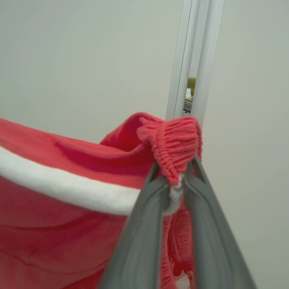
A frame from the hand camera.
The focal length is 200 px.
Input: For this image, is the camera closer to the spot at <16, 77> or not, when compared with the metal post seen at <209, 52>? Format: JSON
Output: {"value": false}
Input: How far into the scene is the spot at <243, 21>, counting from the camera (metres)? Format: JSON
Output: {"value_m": 0.408}
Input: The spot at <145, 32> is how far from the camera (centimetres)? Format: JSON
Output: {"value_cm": 49.6}
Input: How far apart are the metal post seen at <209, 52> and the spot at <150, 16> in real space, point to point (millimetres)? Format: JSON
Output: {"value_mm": 169}
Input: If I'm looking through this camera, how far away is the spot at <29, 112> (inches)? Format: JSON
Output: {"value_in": 25.3}
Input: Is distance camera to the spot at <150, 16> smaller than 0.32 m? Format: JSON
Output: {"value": false}
